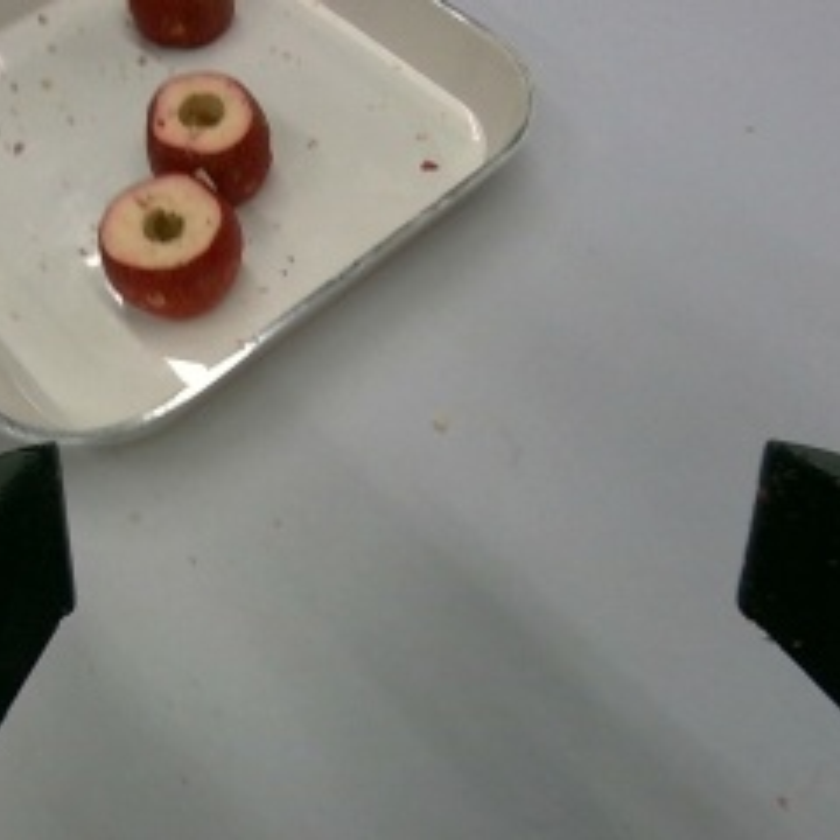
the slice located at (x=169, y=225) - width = 0.029 m
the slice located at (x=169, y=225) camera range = 0.168 m
